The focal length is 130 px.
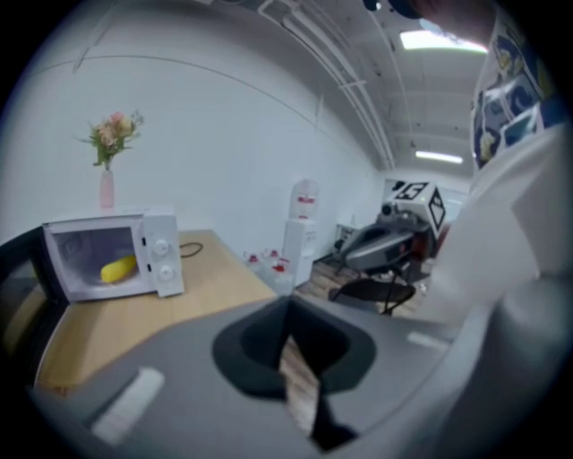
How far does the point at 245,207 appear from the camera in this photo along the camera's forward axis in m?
1.19

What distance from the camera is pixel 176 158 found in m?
0.72

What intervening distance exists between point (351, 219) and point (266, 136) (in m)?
2.37

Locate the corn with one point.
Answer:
[119,268]

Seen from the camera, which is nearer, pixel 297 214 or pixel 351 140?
pixel 297 214

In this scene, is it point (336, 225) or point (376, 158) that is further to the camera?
point (376, 158)

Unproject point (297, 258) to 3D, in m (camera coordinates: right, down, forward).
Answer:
(0.107, 0.327, 1.471)

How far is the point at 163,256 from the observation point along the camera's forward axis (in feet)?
0.89

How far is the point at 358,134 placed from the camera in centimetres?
245.4

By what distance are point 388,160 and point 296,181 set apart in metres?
3.37

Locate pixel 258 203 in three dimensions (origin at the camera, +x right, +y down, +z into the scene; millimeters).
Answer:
(-287, -244, 1272)

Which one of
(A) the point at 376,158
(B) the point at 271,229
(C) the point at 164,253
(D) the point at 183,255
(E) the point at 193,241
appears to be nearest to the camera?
(C) the point at 164,253

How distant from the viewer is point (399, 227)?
17.4 cm

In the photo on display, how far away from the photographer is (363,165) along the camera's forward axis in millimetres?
2868

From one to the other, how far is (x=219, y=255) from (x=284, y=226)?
99.8cm

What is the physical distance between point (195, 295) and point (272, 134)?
4.722 ft

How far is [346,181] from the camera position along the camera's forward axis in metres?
2.40

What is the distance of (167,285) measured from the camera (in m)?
0.29
